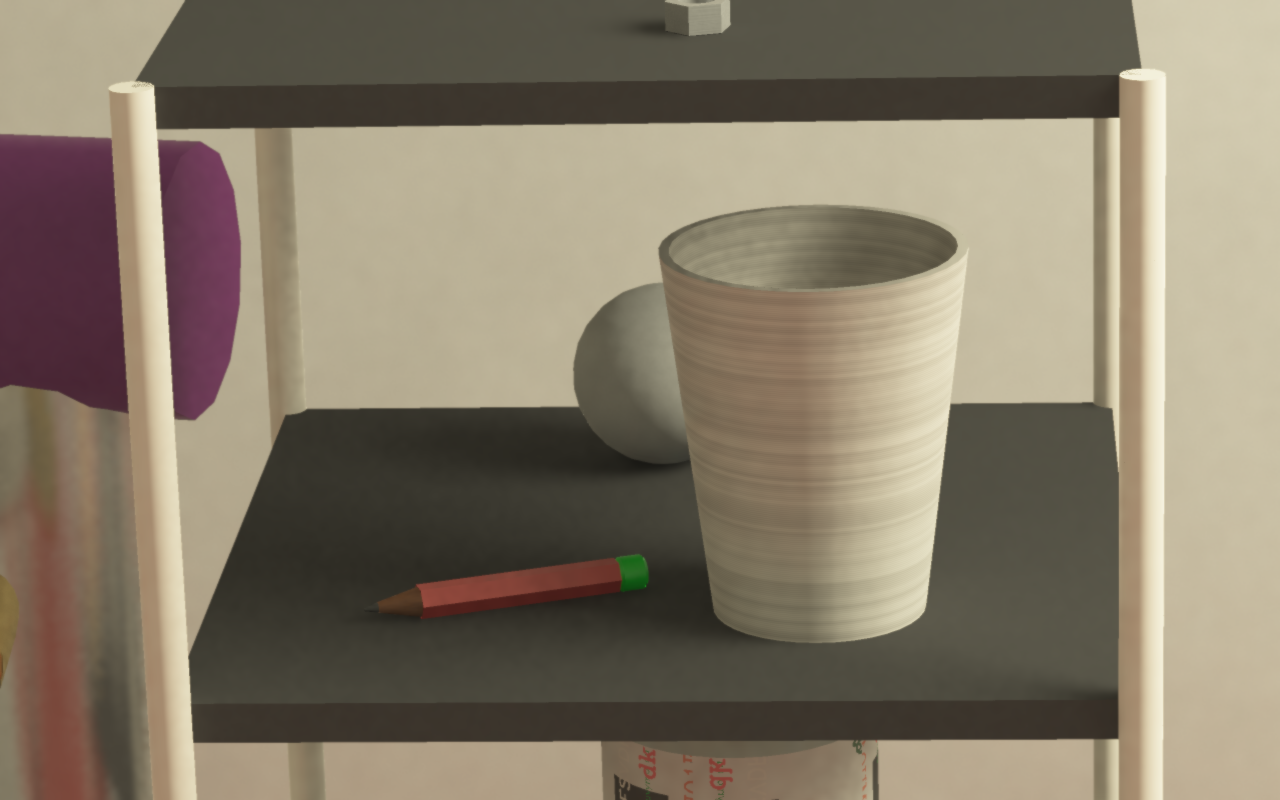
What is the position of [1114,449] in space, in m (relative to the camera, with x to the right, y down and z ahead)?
(0.149, 0.016, 1.582)

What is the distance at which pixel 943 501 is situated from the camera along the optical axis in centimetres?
153.9

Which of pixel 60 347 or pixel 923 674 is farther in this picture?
pixel 60 347

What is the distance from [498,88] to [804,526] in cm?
16.4

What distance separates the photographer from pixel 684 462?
1.58m

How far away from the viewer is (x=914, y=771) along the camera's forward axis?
2.18 metres

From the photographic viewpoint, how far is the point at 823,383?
1392mm

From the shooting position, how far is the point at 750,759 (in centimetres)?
147.8

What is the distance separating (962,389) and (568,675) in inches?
28.91

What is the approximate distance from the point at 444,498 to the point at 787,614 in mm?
169

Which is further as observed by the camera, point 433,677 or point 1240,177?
point 1240,177

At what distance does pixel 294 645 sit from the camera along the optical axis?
1436 millimetres

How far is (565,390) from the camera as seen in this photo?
84.81 inches

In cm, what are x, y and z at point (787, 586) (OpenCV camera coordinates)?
(4.2, 5.3, 142.0)

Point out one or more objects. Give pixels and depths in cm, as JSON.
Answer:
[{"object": "pencil", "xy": [518, 588], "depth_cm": 145.7}, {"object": "nut", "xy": [697, 17], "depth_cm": 137.5}]

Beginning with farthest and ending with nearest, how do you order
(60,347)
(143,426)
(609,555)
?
(60,347)
(609,555)
(143,426)

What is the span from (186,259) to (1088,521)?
33.0cm

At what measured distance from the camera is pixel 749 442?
4.612 feet
